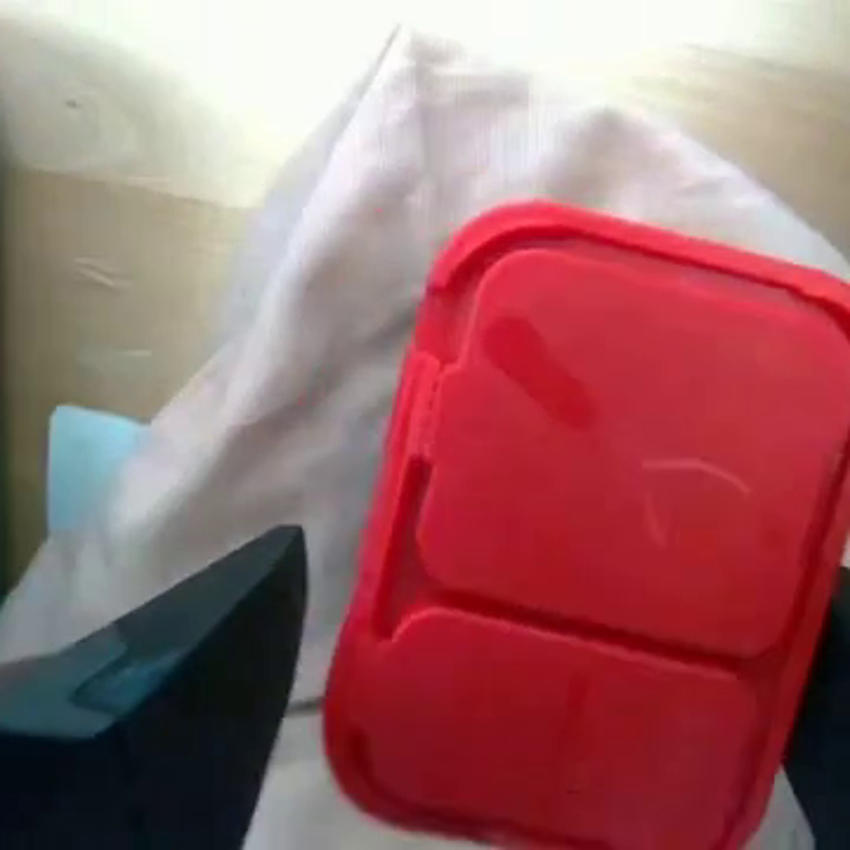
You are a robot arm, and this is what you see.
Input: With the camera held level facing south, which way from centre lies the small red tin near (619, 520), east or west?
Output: west
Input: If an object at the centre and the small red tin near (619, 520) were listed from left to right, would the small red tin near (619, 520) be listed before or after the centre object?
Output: after
